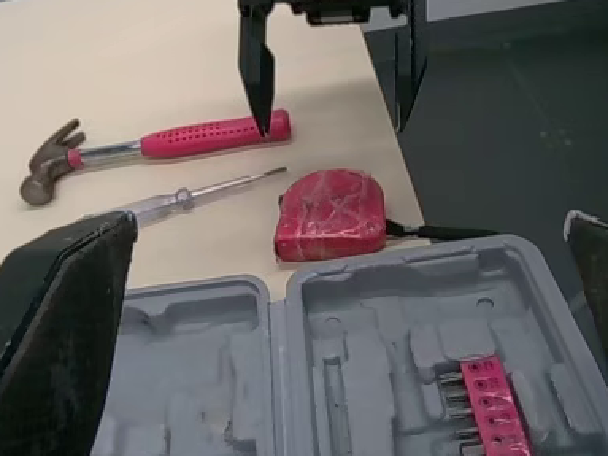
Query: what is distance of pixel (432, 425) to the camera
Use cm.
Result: 24.8 centimeters
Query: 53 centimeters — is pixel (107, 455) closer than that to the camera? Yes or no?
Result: Yes
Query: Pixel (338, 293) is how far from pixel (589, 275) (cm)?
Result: 20.1 centimeters
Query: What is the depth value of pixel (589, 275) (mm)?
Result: 97 millimeters
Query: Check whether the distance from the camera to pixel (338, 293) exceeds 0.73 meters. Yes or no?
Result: No
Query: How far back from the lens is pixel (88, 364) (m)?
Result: 0.077 meters
